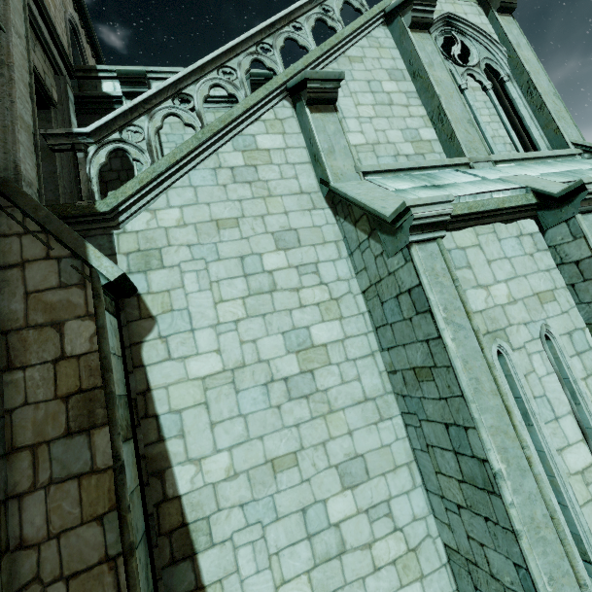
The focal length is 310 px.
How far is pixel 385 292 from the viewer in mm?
4470

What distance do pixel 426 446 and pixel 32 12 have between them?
33.5 ft

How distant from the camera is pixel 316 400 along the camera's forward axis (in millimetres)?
4577

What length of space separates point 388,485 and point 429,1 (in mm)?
9683

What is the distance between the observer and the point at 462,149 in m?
6.26

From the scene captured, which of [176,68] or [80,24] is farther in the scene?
[80,24]

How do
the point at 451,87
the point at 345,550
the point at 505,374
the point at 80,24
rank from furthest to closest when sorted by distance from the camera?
1. the point at 80,24
2. the point at 451,87
3. the point at 505,374
4. the point at 345,550

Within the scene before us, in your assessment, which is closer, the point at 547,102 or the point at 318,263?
the point at 318,263

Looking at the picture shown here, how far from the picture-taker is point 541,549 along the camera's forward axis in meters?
3.14

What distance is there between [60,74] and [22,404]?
7700 millimetres

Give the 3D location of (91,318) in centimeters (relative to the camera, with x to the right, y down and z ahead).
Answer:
(-232, 25, 356)

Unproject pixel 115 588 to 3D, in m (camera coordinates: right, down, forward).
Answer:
(-1.69, 2.74, 2.97)

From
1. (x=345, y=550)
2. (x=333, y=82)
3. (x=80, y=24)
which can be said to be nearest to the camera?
(x=345, y=550)

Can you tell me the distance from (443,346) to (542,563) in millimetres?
2242

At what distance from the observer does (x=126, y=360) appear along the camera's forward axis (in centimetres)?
415

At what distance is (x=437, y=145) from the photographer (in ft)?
22.0

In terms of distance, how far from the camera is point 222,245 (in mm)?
4914

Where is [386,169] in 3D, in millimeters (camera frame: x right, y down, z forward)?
(1636, -2291, 5580)

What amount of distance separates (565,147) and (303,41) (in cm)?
656

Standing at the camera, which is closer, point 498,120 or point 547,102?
point 547,102

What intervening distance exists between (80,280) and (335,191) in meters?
3.81

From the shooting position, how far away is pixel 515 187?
5.14m

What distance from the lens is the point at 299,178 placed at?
18.5 ft
